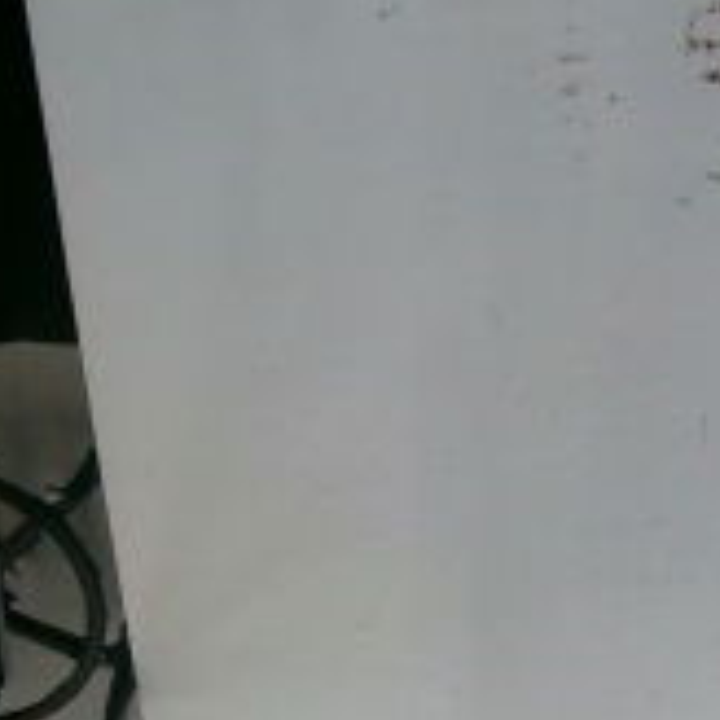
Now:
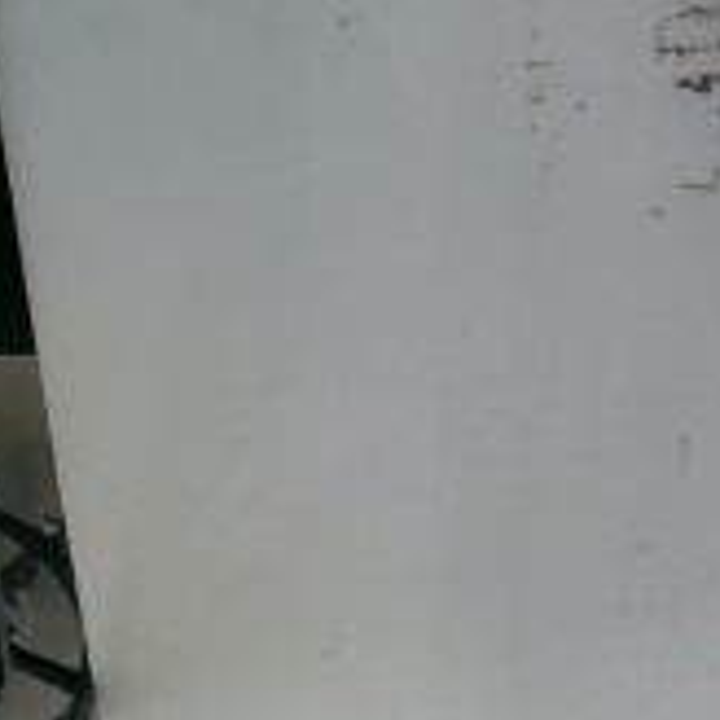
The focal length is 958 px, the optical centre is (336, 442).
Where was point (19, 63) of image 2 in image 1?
[63, 56]
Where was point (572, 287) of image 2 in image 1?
[601, 274]
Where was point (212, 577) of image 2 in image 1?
[249, 553]
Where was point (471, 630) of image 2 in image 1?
[498, 601]
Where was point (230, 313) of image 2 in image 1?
[269, 300]
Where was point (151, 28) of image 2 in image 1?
[194, 21]
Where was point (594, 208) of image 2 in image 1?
[623, 198]
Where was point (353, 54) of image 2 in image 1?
[392, 48]
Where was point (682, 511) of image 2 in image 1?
[701, 487]
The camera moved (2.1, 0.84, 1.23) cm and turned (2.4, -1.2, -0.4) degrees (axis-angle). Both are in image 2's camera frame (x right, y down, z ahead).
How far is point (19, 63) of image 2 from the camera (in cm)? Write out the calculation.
In image 1: (63, 56)
Lens distortion: small
Without the rotation = (63, 56) rotated by (-2.4, 1.2, 0.4) degrees = (91, 102)
Shift in x = 91 − 19 = 72 px
Pixels from centre = 91 − 336 = -245 px
Depth = (focal length × move right − pixels from centre × move ahead) ÷ shift = (958 × 2.1 − (-245) × 1.23) ÷ 72 = (2011.8 − (-301.35)) ÷ 72 = 2313.15 ÷ 72 = 32.1 cm
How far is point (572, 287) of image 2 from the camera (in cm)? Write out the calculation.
In image 1: (601, 274)
Lens distortion: small
Without the rotation = (601, 274) rotated by (-2.4, 1.2, 0.4) degrees = (622, 316)
Shift in x = 622 − 572 = 50 px
Pixels from centre = 622 − 336 = 286 px
Depth = (focal length × move right − pixels from centre × move ahead) ÷ shift = (958 × 2.1 − 286 × 1.23) ÷ 50 = (2011.8 − 351.78) ÷ 50 = 1660.02 ÷ 50 = 33.2 cm
